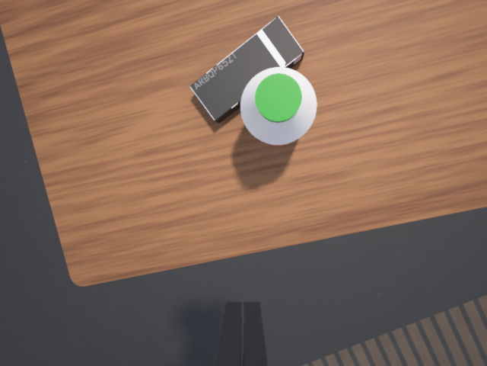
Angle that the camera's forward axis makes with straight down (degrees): 8
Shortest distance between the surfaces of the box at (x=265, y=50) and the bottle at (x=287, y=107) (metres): 0.004
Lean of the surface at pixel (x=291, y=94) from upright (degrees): 90
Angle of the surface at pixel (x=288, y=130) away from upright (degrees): 28
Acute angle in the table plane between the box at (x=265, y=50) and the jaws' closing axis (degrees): 37
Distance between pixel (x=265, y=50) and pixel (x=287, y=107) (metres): 0.144
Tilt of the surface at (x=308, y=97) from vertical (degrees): 28
